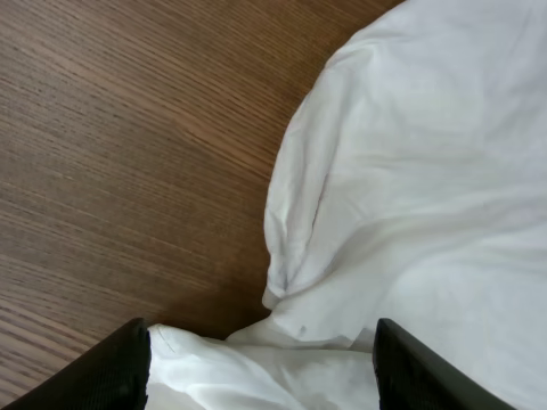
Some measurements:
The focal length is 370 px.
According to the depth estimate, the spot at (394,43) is 22 cm from the camera.
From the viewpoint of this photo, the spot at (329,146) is 22 cm away.
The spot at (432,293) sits 25 cm from the camera.
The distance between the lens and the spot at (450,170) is 24 cm.
